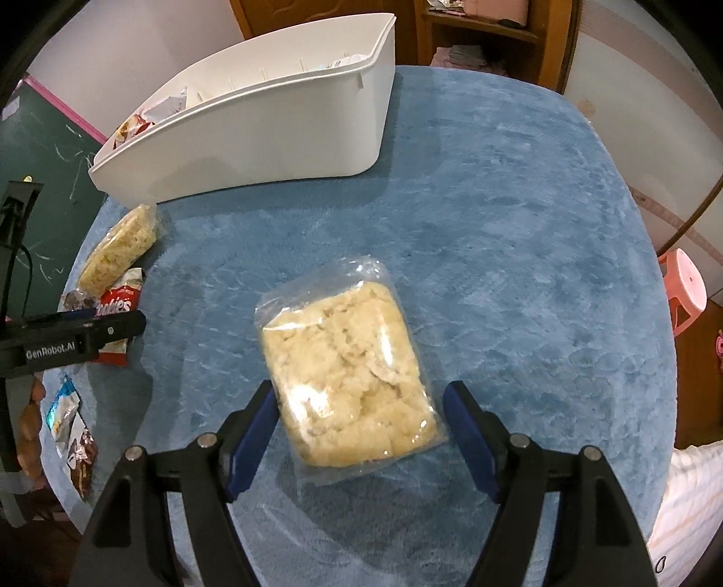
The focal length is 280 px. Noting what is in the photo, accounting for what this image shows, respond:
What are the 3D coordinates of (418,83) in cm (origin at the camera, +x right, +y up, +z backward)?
(6.2, 25.1, -22.4)

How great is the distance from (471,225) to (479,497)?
145mm

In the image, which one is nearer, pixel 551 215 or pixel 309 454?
pixel 309 454

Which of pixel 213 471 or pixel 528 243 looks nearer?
pixel 213 471

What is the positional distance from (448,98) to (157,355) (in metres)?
0.34

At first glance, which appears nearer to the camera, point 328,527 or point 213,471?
point 213,471

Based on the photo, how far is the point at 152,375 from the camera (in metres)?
0.14

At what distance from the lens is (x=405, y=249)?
147 mm

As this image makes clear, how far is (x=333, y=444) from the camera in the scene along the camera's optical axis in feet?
0.30

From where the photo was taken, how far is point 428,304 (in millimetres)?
134

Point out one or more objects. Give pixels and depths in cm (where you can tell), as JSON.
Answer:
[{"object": "white bin", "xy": [253, 131], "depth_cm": 13.4}, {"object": "pink stool", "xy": [687, 289]}, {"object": "green chalkboard", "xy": [41, 149]}]

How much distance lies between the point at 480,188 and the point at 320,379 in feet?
0.50

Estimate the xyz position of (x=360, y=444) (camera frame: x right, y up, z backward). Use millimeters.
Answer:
(0, -48, -91)

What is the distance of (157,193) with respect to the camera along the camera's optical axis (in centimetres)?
19.1

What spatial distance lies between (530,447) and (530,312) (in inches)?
3.14

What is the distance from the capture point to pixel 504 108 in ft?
0.63

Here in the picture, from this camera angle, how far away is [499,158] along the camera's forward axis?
6.52 inches

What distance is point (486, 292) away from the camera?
0.13 meters
